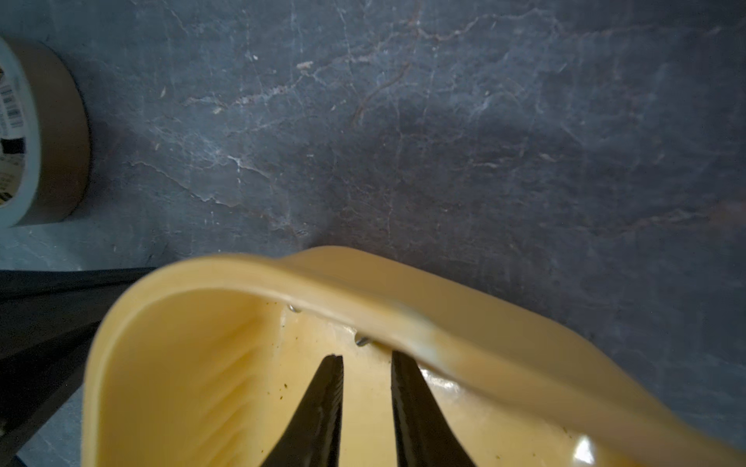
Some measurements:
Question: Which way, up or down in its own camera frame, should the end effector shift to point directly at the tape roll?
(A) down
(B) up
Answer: (B)

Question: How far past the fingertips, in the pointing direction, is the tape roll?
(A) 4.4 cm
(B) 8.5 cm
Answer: (B)

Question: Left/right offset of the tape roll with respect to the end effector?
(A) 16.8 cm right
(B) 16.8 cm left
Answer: (B)

